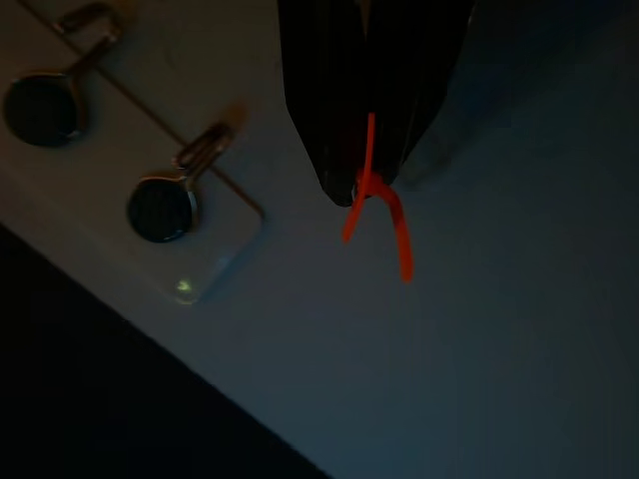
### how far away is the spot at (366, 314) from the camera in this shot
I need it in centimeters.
Roughly 14 centimeters.

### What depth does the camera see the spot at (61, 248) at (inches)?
I'd say 5 inches.

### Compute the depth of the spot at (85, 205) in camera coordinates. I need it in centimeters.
About 13 centimeters.

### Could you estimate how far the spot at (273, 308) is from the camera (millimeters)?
It's 139 millimeters away.

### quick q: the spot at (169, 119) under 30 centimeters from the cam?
yes

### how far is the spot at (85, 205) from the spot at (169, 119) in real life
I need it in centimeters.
I'd say 4 centimeters.

